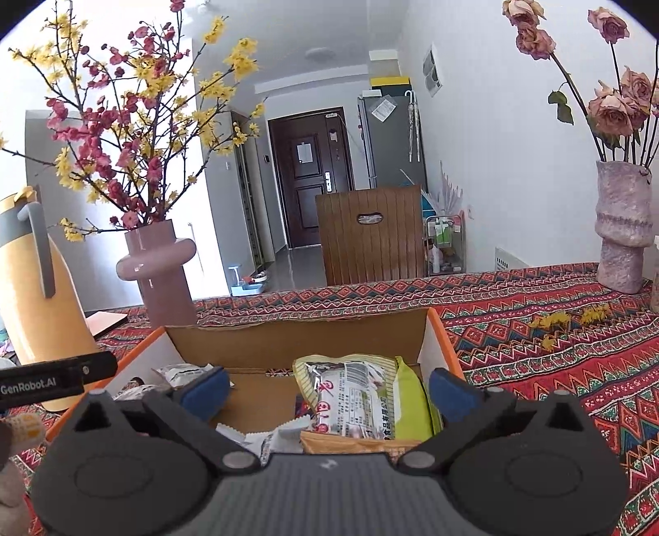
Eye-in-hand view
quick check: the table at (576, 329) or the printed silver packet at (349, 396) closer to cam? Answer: the printed silver packet
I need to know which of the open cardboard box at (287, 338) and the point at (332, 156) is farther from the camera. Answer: the point at (332, 156)
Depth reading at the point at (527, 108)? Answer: 76.1 cm
